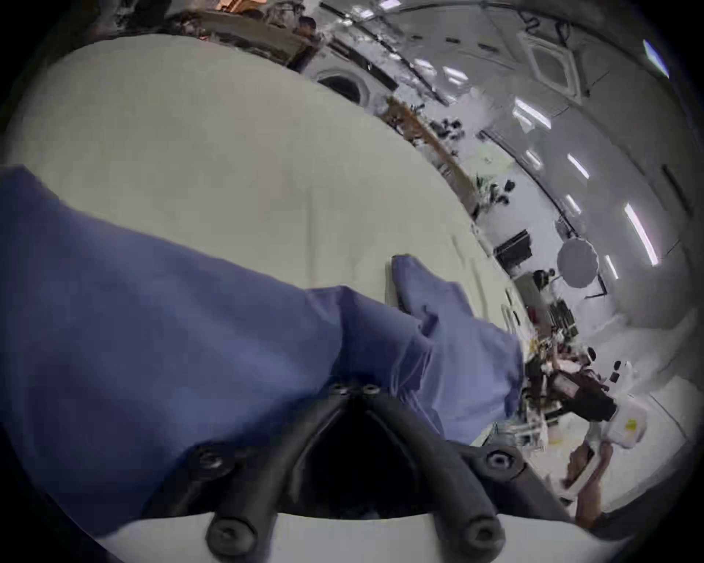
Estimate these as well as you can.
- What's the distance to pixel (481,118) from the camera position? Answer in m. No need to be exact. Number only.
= 4.31
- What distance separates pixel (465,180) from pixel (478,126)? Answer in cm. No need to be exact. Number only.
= 535
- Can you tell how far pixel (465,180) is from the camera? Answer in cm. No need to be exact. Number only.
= 190
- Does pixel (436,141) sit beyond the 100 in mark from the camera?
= no
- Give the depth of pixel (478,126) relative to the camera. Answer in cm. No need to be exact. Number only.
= 454
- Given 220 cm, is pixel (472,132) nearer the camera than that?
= no
